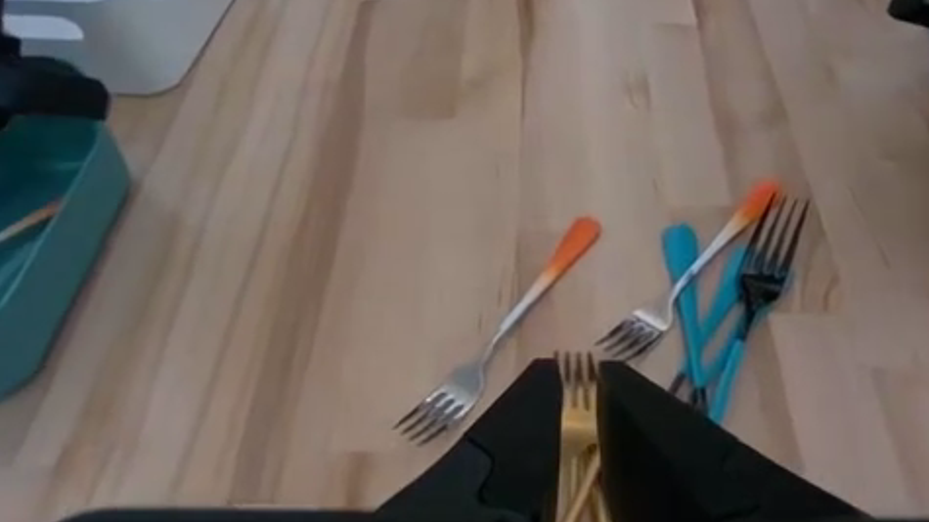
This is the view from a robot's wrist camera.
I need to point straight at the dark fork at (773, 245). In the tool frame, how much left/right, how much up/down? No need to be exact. right 5 inches and down 2 inches
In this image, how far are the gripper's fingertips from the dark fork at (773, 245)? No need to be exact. 12 inches
